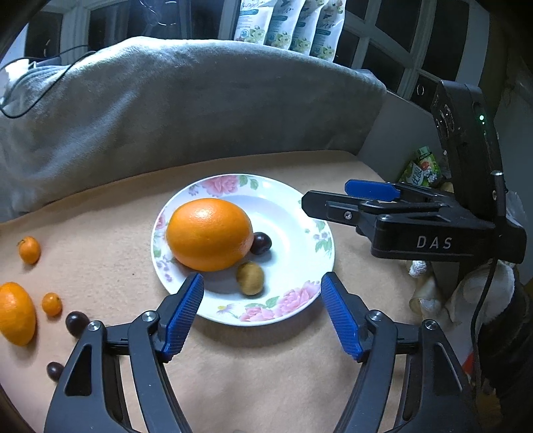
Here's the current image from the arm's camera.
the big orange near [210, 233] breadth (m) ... 0.073
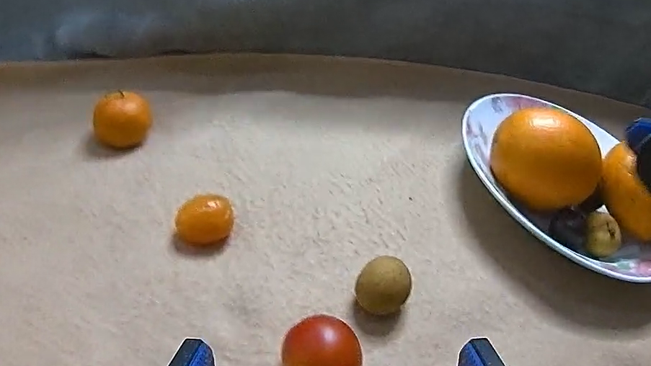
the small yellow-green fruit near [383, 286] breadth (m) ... 0.024
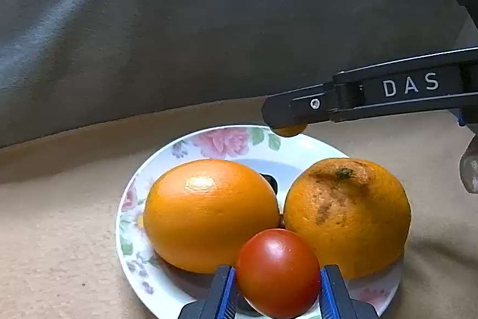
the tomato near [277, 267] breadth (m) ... 0.028
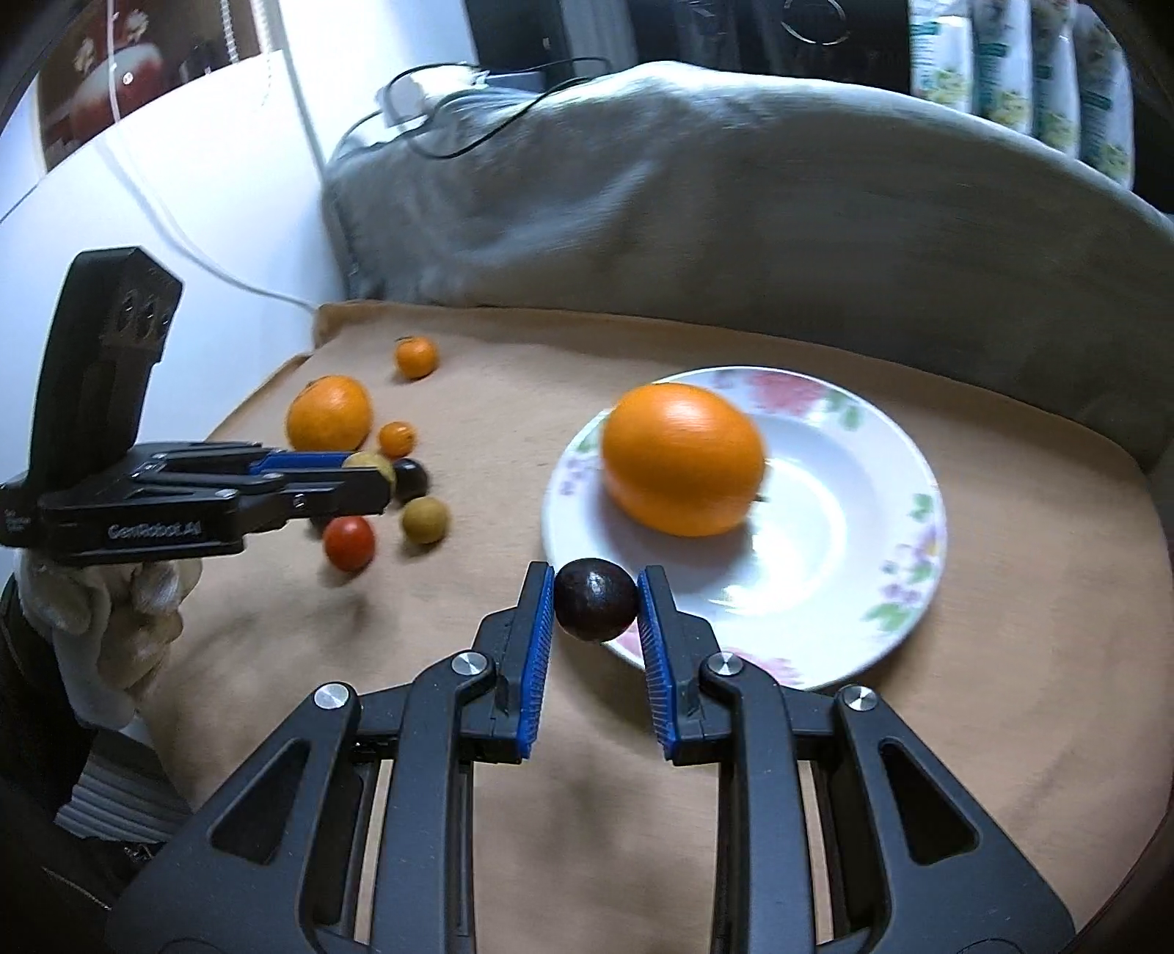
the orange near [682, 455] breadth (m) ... 0.070
